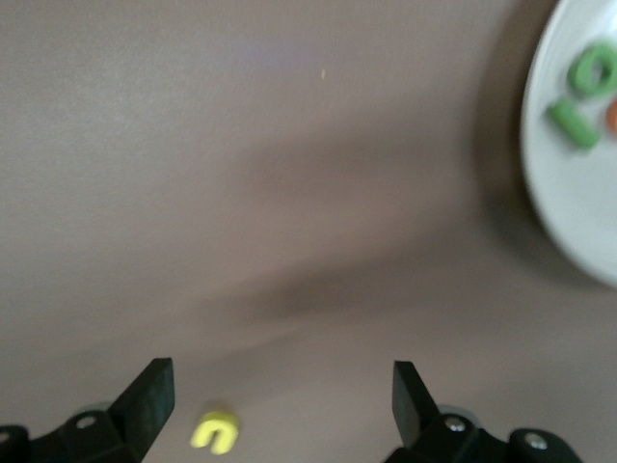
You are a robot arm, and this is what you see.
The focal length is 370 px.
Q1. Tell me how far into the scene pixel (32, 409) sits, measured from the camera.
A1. 22.9 cm

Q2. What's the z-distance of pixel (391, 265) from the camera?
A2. 21.7 cm

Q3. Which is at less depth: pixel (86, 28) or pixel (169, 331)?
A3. Pixel (86, 28)

